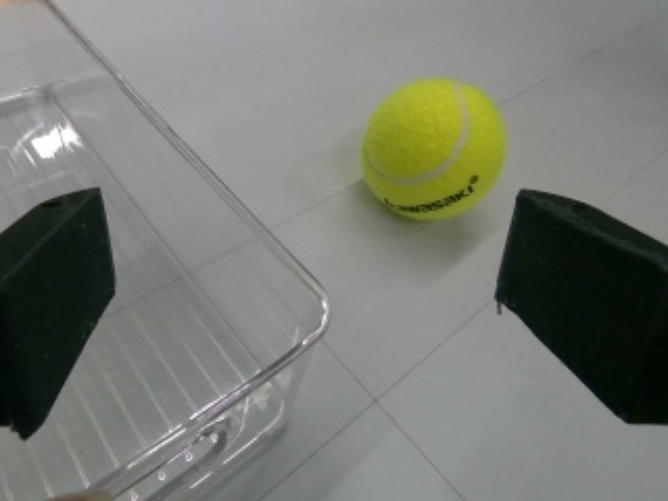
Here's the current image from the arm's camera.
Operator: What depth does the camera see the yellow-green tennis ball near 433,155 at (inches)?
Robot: 7.6
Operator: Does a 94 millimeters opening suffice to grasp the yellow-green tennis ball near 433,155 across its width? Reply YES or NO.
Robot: YES
